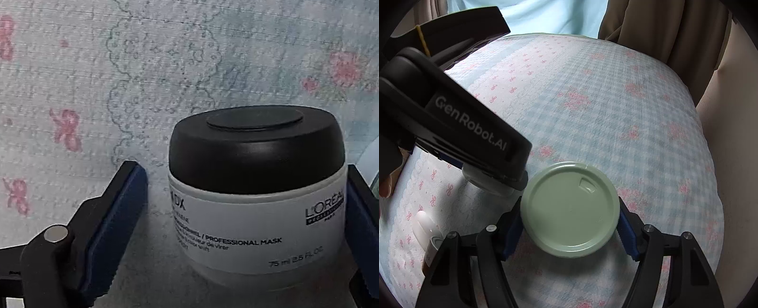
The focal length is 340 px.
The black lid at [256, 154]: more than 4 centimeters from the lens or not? yes
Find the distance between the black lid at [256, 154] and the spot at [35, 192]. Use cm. 8.8 centimeters
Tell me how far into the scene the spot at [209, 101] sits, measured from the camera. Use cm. 11.6 centimeters
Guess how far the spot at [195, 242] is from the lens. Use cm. 9.4 centimeters
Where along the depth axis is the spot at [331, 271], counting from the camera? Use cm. 15.0 centimeters
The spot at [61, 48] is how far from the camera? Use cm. 10.5 centimeters
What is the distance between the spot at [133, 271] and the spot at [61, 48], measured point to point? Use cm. 9.3 centimeters
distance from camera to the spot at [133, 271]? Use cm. 13.9 centimeters
